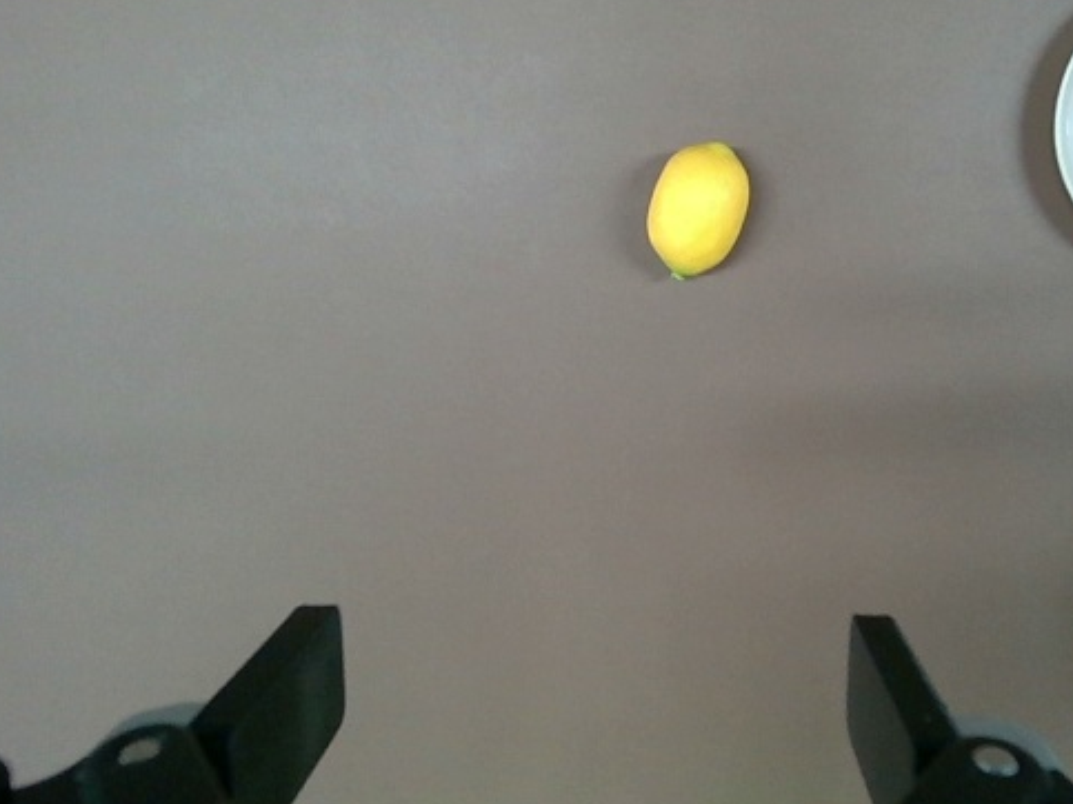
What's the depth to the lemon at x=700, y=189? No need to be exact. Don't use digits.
Fifty-four centimetres.

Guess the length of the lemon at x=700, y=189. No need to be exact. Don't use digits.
Nine centimetres.

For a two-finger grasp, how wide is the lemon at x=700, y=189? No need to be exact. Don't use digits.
Six centimetres.

